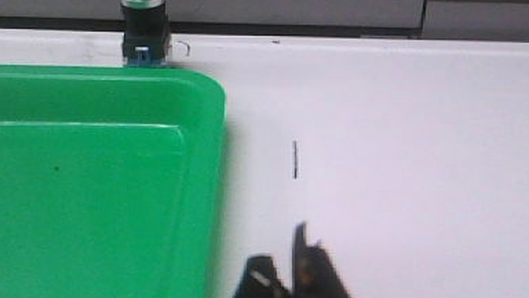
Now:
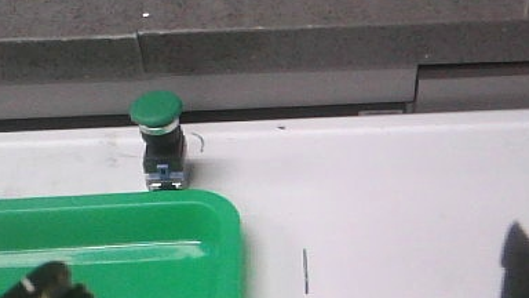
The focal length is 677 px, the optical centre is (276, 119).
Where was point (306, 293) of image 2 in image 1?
[294, 177]
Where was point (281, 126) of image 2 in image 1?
[276, 41]
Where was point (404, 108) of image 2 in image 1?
[409, 34]
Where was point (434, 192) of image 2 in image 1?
[440, 102]
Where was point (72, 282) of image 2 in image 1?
on the gripper
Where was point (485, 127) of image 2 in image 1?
[496, 54]
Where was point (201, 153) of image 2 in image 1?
[187, 57]
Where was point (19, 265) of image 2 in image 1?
out of view
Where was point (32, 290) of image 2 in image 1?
on the gripper
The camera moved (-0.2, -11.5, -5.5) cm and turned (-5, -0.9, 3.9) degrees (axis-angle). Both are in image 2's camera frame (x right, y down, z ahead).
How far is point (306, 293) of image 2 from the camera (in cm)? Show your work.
Match in image 1: (294, 177)
Lens distortion: small
Corrected for the turn = (294, 177) rotated by (5, 0.9, -3.9) degrees = (306, 116)
Shift in y = 116 - 293 = -177 px
Pixels from centre = 116 - 119 = -3 px
Depth = (focal length · move down - pixels from centre · move ahead) / shift = (677 · (-11.5) - (-3) · (-5.5)) / (-177) = (-7785.5 - 16.5) / (-177) = -7802 / (-177) = 44.1 cm
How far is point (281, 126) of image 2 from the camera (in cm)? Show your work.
Match in image 1: (276, 41)
Lens distortion: small
Corrected for the turn = (276, 41) rotated by (5, 0.9, -3.9) degrees = (279, -20)
Shift in y = -20 - 126 = -146 px
Pixels from centre = -20 - 119 = -139 px
Depth = (focal length · move down - pixels from centre · move ahead) / shift = (677 · (-11.5) - (-139) · (-5.5)) / (-146) = (-7785.5 - 764.5) / (-146) = -8550 / (-146) = 58.6 cm
